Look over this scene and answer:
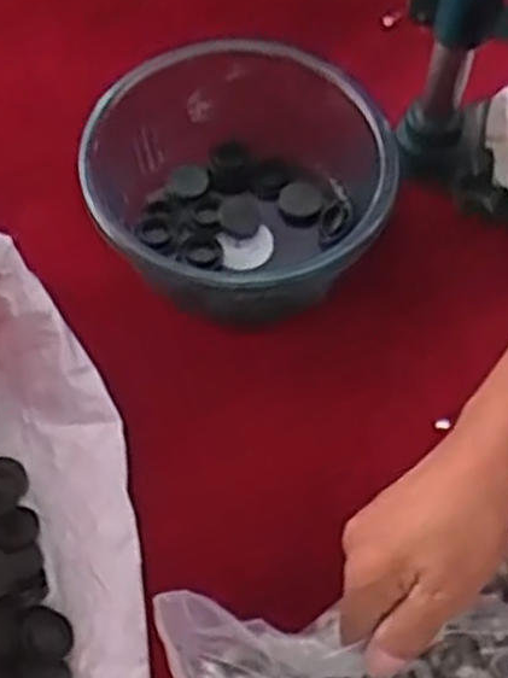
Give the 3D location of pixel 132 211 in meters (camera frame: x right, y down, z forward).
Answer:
(-0.094, -0.093, 0.747)

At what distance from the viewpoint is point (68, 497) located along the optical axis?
2.014ft

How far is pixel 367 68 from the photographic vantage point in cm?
91.2

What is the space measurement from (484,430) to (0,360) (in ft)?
1.186

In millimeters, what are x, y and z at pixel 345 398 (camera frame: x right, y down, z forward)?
(66, 45, 668)

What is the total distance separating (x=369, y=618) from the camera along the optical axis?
1.457 ft

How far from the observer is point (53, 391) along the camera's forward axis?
639 mm

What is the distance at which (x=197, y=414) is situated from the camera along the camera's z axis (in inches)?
25.71

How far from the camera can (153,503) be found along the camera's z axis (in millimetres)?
618

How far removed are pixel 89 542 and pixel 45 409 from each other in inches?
4.03

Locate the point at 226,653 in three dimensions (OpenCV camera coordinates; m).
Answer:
(-0.016, 0.175, 0.494)

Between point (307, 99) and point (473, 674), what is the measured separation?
0.470 m

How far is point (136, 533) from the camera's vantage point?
60.2 cm

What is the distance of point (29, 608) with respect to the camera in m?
0.549

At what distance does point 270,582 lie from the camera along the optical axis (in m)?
0.601
